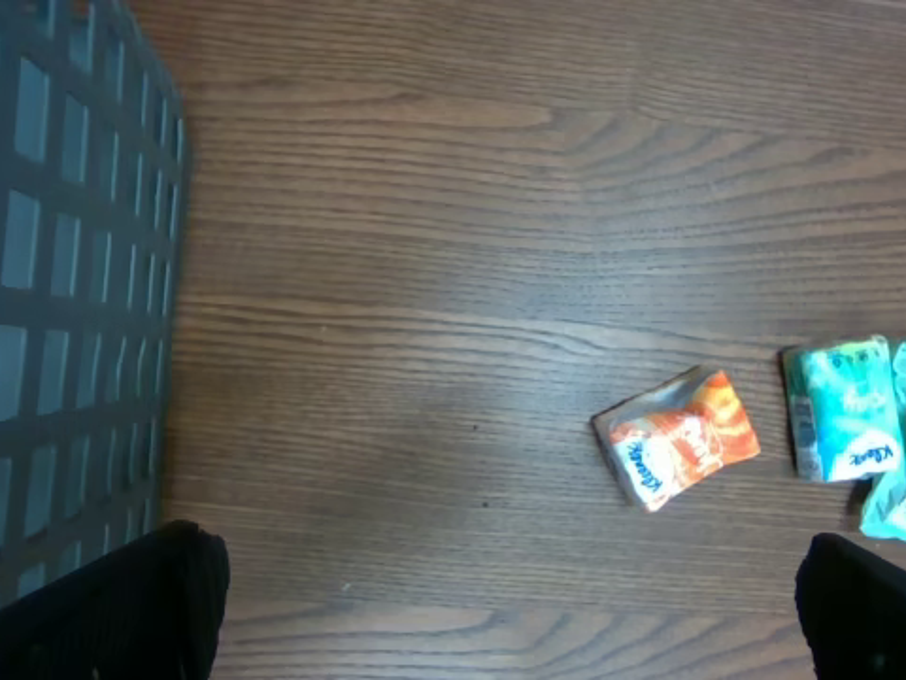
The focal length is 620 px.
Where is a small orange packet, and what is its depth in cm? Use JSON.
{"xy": [678, 431], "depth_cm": 31.7}
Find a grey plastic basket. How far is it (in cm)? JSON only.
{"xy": [44, 150], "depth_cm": 17.4}
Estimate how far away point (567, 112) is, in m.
0.352
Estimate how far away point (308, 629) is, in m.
0.328
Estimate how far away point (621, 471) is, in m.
0.324
